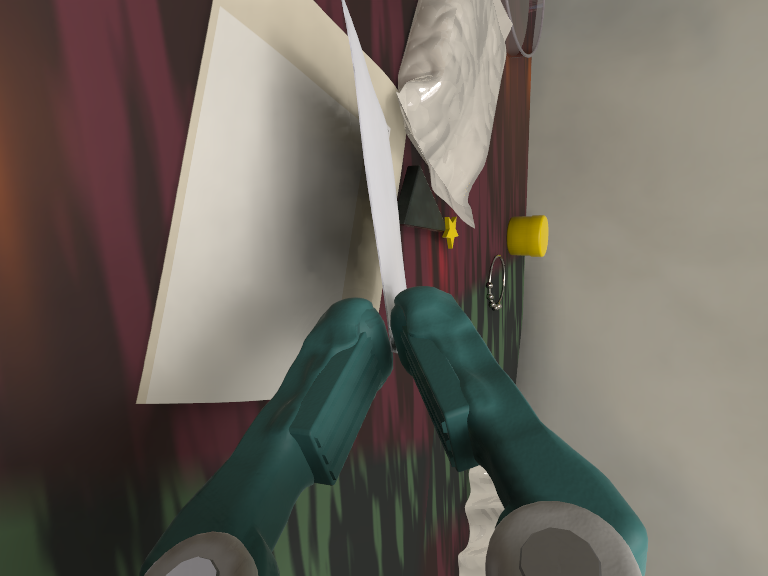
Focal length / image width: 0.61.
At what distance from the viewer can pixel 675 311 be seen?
0.461 meters

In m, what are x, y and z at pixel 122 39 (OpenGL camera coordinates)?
(-0.067, 0.063, -0.120)

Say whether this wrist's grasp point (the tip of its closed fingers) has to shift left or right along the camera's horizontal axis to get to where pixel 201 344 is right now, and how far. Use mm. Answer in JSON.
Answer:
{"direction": "left", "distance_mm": 58}

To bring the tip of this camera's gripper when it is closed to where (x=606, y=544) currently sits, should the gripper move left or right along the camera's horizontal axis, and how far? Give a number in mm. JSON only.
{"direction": "right", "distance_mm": 25}

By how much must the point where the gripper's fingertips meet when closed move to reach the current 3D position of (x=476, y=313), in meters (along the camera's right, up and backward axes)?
(0.072, -0.011, -0.257)

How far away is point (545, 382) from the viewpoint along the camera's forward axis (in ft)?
1.662

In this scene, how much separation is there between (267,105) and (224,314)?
0.237 feet

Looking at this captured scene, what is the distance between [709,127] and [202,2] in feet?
1.682

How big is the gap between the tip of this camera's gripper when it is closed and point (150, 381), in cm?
7.0

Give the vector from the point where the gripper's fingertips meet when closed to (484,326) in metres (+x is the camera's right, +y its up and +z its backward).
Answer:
(0.083, -0.023, -0.277)

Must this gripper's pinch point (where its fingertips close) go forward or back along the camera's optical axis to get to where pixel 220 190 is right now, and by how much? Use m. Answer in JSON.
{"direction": "forward", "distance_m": 0.024}

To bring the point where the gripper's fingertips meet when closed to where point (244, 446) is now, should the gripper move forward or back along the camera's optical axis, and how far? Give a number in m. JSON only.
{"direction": "back", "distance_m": 0.034}

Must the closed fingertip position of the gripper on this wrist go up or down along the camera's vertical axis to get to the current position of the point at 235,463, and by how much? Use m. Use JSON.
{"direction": "down", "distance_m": 0.022}

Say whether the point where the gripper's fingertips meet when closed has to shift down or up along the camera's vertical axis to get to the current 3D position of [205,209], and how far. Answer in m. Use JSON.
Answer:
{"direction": "up", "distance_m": 0.034}

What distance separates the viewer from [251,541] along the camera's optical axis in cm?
7.5

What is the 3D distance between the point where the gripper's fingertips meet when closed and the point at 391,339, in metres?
0.008

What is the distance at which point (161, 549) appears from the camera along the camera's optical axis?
7.4 cm

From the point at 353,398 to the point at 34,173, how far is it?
3.42 inches

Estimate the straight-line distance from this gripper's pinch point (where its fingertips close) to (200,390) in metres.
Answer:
0.065

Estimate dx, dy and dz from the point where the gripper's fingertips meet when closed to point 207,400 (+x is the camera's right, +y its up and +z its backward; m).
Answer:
(-0.057, -0.025, -0.023)
